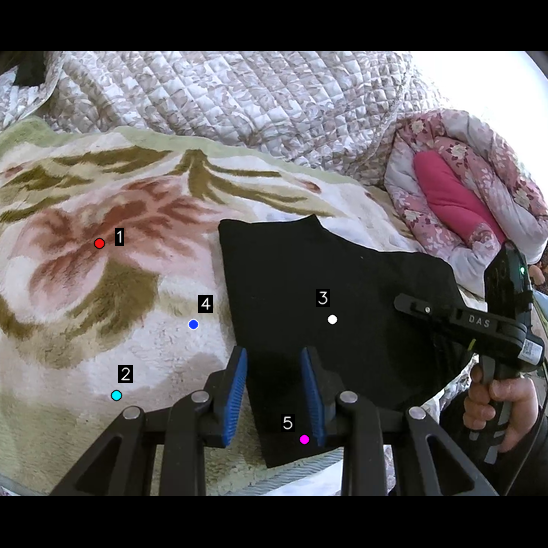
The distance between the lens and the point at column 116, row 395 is 0.094 metres.
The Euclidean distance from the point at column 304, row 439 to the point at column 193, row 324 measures 0.103 metres.
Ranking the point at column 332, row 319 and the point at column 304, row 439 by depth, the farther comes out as the point at column 332, row 319.
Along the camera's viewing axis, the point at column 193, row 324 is 0.145 metres out.
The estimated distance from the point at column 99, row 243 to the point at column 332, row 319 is 0.210 metres.
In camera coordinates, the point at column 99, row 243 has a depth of 0.157 metres.
